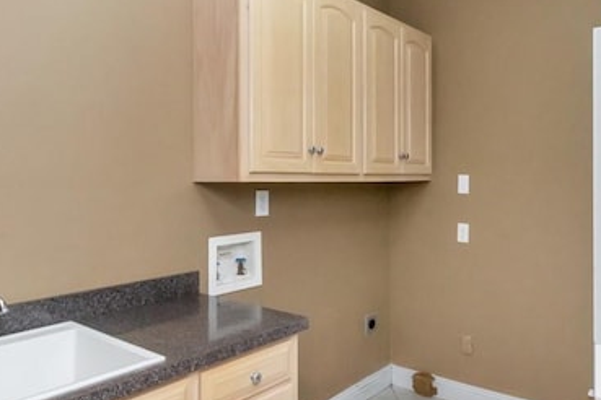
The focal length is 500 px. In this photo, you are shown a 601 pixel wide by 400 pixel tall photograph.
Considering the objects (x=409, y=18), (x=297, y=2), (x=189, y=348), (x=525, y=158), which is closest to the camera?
(x=189, y=348)

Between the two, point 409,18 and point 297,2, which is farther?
point 409,18

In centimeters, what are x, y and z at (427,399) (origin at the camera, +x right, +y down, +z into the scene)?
(78, 122, 299)

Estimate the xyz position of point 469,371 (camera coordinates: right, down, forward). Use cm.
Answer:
(101, 102, 287)

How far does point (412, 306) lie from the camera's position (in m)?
3.12

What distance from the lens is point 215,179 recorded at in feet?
6.69

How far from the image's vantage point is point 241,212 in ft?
7.61

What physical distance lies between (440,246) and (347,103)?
3.83ft

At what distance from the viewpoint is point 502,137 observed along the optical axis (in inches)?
106

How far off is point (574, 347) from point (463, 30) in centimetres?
188

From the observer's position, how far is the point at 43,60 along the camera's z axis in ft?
5.71

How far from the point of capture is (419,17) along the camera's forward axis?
3028 millimetres

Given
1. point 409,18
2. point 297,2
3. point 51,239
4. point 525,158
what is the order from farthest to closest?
1. point 409,18
2. point 525,158
3. point 297,2
4. point 51,239

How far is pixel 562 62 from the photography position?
2434mm

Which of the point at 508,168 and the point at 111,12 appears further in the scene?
the point at 508,168

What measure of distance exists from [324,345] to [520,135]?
1.58 meters

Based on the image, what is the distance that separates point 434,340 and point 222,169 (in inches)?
71.6

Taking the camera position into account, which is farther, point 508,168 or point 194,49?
point 508,168

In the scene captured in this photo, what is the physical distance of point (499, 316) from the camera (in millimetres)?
2731

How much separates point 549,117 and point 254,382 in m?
1.99

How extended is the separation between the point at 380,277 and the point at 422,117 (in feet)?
3.41

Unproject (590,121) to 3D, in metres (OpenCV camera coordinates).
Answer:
(1.47, -0.40, 2.34)

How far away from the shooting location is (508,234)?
2.68 metres
